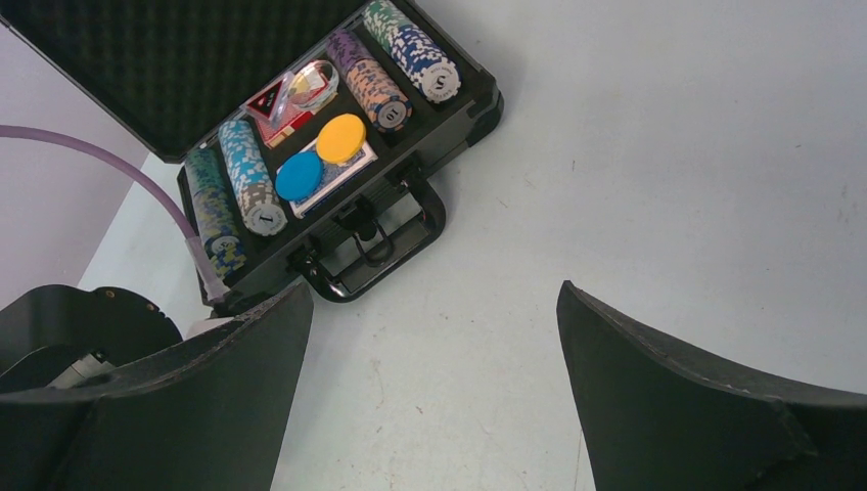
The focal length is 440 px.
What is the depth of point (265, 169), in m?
0.442
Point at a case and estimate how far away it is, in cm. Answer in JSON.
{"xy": [170, 60], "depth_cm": 46.9}
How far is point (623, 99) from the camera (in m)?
0.375
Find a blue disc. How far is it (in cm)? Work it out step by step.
Position in the image: (299, 174)
Opposite edges: (280, 196), (318, 158)
Size in the image = √((318 − 280)² + (196 − 158)²) = 54 px
True size ≈ 5.0 cm
Distance from the camera = focal length × true size / size in the image = 440 × 5.0 / 54 = 40.7 cm
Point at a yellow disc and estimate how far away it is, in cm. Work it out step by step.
Position in the image: (341, 135)
Opposite edges: (320, 157), (361, 121)
Size in the image = √((361 − 320)² + (157 − 121)²) = 55 px
True size ≈ 5.0 cm
Distance from the camera = focal length × true size / size in the image = 440 × 5.0 / 55 = 40.0 cm
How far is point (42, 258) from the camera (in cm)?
62.8
